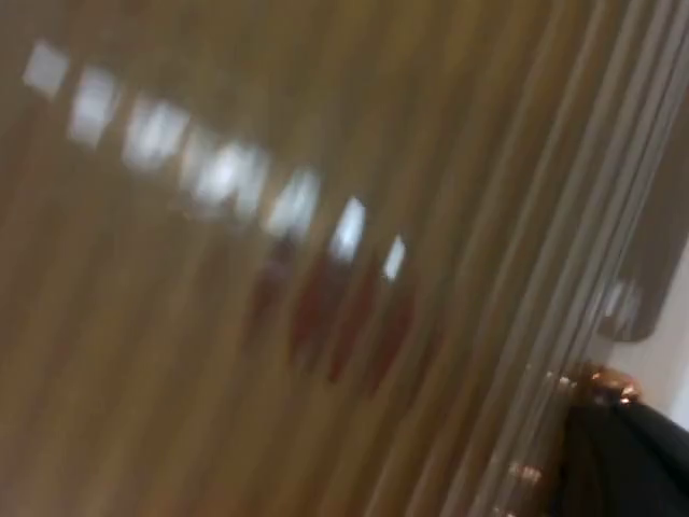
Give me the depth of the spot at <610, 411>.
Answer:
roughly 11 cm
